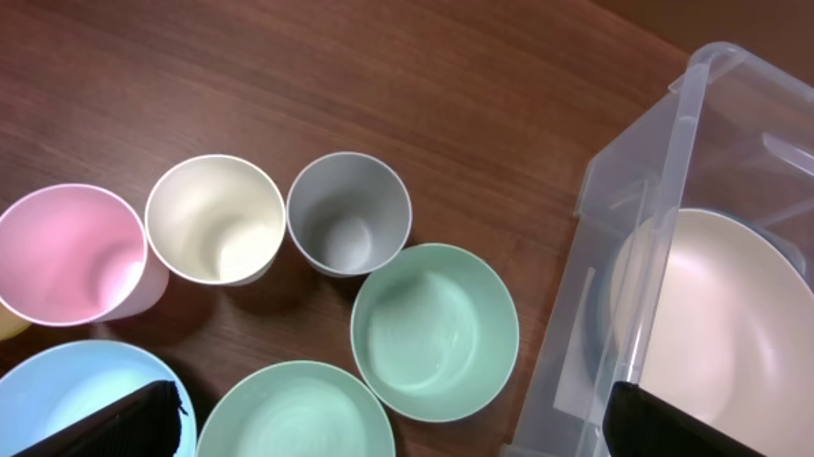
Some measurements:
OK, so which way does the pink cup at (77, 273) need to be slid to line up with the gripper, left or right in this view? right
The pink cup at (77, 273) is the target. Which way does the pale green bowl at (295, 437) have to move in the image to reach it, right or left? left
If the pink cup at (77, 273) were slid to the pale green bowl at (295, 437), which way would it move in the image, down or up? down
